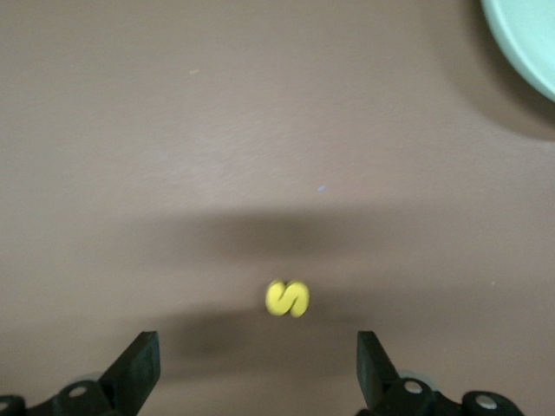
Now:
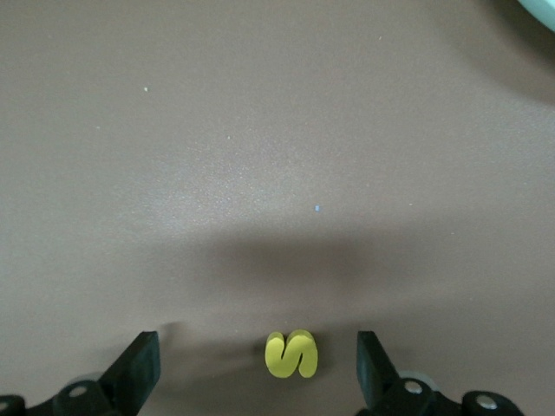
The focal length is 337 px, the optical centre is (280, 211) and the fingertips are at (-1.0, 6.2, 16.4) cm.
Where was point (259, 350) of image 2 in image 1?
[261, 293]
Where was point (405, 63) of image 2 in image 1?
[403, 81]
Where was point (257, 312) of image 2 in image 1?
[261, 266]
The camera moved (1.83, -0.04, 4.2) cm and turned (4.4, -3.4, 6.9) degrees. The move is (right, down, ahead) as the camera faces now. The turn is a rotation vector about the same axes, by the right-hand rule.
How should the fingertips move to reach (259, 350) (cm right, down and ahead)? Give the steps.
Same point in image 1: (261, 293)
Lens distortion: small
Corrected for the turn = (261, 293) rotated by (-4.4, 3.4, -6.9) degrees = (293, 321)
Parallax in x = 293 − 259 = 34 px
Pixels from centre = 293 − 280 = 13 px
Depth = (focal length × move right − pixels from centre × move ahead) / parallax = (337 × 1.83 − 13 × 4.2) / 34 = (616.71 − 54.6) / 34 = 562.11 / 34 = 16.5 cm
Right of the camera = (x − centre x) × depth / focal length = (259 − 280) × 16.5 / 337 = -1.0 cm
Down from the camera = (y − centre y) × depth / focal length = (350 − 211) × 16.5 / 337 = 6.8 cm
Offset = (right, down, depth) − fingertips = (-1.0, 6.8, 16.5) − (-1.0, 6.2, 16.4) = (0.0, 0.6, 0.1) cm
Between the fingers? yes
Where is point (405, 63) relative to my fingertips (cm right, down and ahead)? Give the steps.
Same point in image 1: (403, 81)
Lens distortion: small
Corrected for the turn = (403, 81) rotated by (-4.4, 3.4, -6.9) degrees = (407, 93)
Parallax in y = 93 − 63 = 30 px
Pixels from centre = 93 − 211 = -118 px
Depth = (focal length × move down − pixels from centre × move ahead) / parallax = (337 × (-0.04) − (-118) × 4.2) / 30 = (-13.48 − (-495.6)) / 30 = 482.12 / 30 = 16.1 cm
Right of the camera = (x − centre x) × depth / focal length = (405 − 280) × 16.1 / 337 = 6.0 cm
Down from the camera = (y − centre y) × depth / focal length = (63 − 211) × 16.1 / 337 = -7.1 cm
Offset = (right, down, depth) − fingertips = (6.0, -7.1, 16.1) − (-1.0, 6.2, 16.4) = (7.0, -13.3, -0.3) cm
Between the fingers? no
